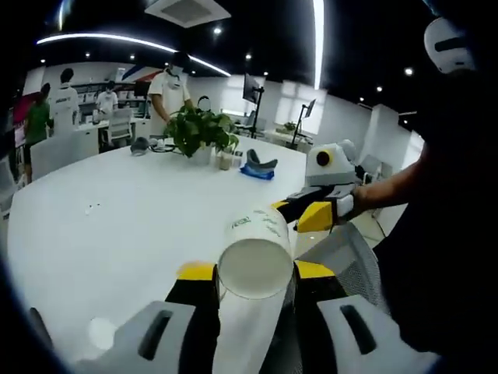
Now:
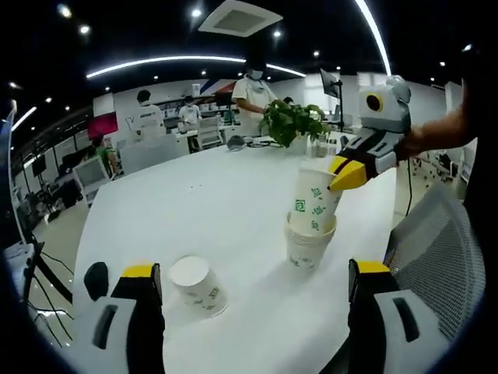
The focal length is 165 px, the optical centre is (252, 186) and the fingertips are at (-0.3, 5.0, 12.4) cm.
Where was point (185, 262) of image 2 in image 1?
[95, 322]
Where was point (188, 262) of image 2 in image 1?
[97, 323]
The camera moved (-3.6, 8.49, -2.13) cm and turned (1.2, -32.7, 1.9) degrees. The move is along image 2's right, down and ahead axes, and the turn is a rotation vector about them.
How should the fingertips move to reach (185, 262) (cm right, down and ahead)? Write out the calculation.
Match in image 1: (95, 322)
Lens distortion: too large to triangulate
Depth ≈ 18.4 cm
Right of the camera ≈ -8.7 cm
Down from the camera ≈ 9.7 cm
Offset = (right, down, depth) − fingertips = (-8.7, 9.7, 18.4) − (-0.3, 5.0, 12.4) = (-8.4, 4.7, 6.0) cm
Between the fingers? no
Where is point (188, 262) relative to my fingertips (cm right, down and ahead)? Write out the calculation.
Match in image 1: (97, 323)
Lens distortion: too large to triangulate
Depth ≈ 18.3 cm
Right of the camera ≈ -8.2 cm
Down from the camera ≈ 9.7 cm
Offset = (right, down, depth) − fingertips = (-8.2, 9.7, 18.3) − (-0.3, 5.0, 12.4) = (-7.9, 4.7, 5.9) cm
Between the fingers? no
